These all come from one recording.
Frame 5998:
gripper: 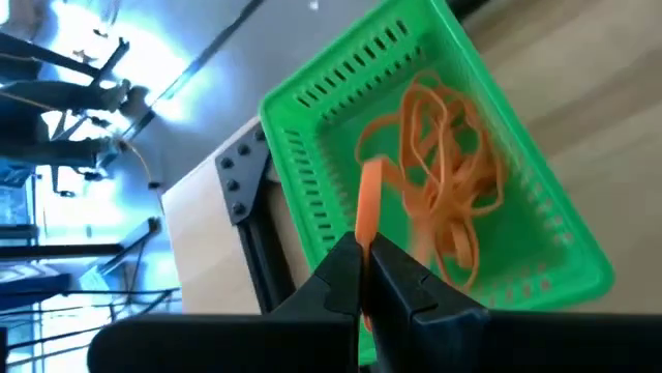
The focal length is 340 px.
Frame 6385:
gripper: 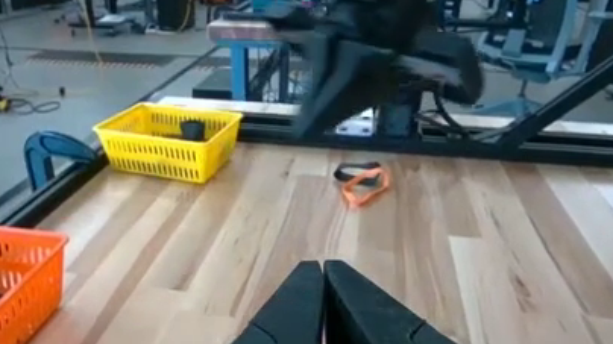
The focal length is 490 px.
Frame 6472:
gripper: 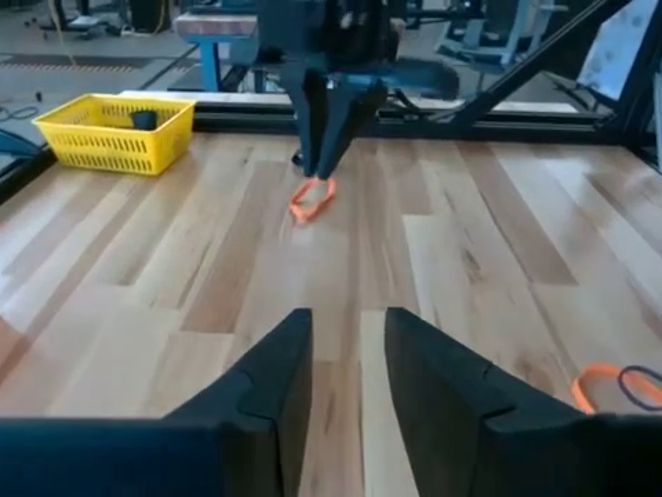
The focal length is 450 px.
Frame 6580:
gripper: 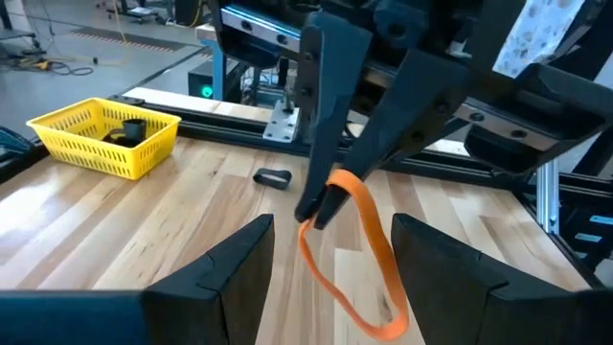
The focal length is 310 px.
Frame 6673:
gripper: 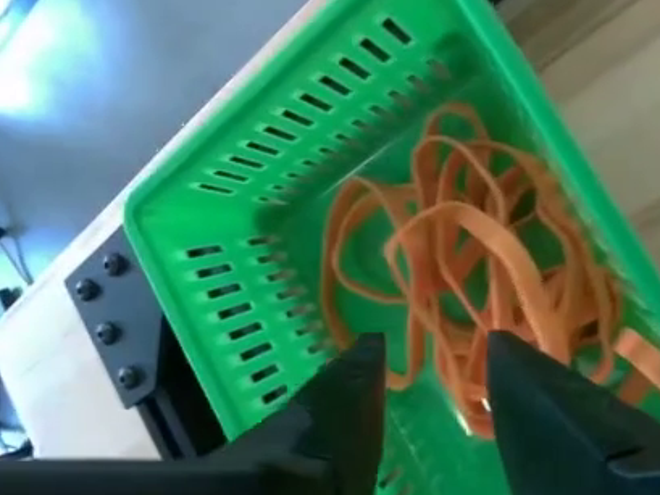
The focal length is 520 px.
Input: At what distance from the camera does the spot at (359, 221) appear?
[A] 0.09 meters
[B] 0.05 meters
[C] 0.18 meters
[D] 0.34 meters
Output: C
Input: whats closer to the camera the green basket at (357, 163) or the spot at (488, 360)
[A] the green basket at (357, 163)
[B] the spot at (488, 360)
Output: B
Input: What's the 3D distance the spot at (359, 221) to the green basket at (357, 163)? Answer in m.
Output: 0.02 meters
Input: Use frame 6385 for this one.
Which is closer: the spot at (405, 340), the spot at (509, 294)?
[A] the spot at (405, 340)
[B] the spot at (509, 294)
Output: A
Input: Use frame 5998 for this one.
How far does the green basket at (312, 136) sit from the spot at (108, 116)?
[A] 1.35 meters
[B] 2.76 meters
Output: B
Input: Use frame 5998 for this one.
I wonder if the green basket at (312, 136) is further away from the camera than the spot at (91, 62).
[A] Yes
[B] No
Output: B
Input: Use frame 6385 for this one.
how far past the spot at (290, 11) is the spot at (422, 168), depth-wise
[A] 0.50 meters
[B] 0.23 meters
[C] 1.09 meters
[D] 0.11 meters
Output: B
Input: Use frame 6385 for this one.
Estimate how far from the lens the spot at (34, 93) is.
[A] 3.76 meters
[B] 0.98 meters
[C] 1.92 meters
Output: A
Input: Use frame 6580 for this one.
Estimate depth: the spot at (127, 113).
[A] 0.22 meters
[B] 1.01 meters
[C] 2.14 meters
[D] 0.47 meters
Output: D
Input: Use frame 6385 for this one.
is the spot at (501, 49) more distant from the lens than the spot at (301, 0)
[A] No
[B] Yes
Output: B
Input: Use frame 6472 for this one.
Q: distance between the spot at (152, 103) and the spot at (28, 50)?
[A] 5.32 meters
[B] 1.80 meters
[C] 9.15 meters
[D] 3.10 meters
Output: A
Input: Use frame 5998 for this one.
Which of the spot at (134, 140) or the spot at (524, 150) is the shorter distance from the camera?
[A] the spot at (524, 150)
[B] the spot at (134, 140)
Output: A
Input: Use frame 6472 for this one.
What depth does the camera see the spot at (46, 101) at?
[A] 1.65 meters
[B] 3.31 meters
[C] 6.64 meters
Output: B
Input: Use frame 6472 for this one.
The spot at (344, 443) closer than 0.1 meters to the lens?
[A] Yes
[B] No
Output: B
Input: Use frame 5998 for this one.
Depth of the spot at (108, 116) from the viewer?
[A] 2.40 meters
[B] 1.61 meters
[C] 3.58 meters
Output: A
